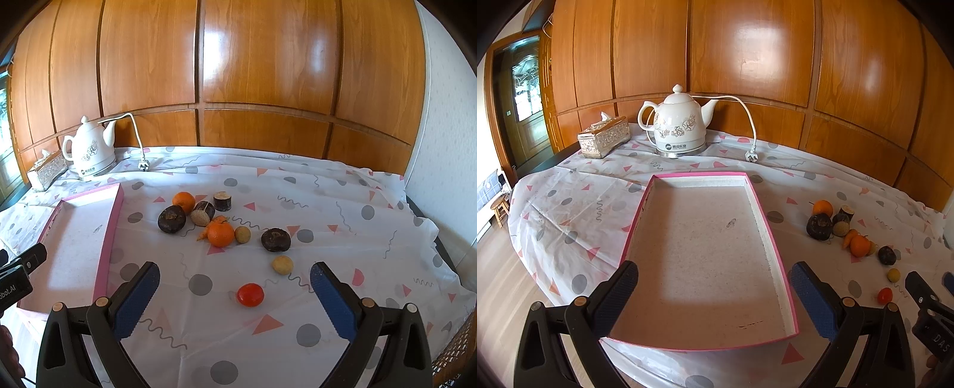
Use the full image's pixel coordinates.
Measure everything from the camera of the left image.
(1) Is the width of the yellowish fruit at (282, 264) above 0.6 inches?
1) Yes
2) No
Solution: 1
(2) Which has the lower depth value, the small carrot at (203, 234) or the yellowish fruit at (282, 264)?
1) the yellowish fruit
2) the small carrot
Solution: 1
